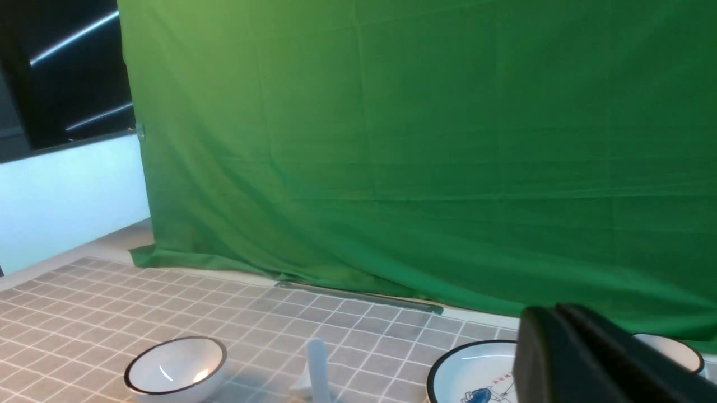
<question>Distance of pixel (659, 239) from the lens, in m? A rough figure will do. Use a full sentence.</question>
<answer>Measured from the camera, pixel (659, 239) is 0.62 metres away.</answer>
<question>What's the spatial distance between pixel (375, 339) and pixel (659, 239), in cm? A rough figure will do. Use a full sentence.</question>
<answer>The distance from pixel (375, 339) to pixel (659, 239) is 38 centimetres.</answer>
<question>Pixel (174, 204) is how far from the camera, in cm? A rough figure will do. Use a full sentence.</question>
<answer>The distance between the lens and pixel (174, 204) is 97 centimetres.</answer>
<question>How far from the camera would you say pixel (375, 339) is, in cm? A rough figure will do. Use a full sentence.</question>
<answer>Looking through the camera, pixel (375, 339) is about 70 centimetres away.</answer>
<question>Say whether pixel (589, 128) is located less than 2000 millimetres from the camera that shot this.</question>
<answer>Yes.</answer>
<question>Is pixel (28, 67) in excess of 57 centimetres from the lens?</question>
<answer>Yes.</answer>
